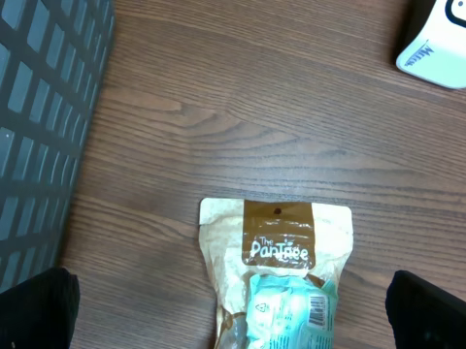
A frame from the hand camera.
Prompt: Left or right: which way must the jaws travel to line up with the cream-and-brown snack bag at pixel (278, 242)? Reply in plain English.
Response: Pretty sure it's right.

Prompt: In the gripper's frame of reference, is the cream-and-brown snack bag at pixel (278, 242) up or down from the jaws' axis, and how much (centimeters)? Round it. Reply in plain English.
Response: Shift 12 centimeters down.

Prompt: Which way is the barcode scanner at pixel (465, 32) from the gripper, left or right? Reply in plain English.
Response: Going by the photo, right.

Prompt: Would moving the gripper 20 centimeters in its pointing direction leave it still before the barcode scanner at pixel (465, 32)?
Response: Yes.

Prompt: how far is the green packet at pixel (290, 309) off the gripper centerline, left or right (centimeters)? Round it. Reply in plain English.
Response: Looks like 6 centimeters to the right.

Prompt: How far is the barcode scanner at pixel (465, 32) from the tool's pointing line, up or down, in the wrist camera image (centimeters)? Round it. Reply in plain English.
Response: Shift 6 centimeters up to line up.

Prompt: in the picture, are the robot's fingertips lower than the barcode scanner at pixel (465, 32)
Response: Yes.

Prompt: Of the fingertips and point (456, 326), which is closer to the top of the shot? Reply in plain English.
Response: The fingertips are closer to the top edge than point (456, 326).

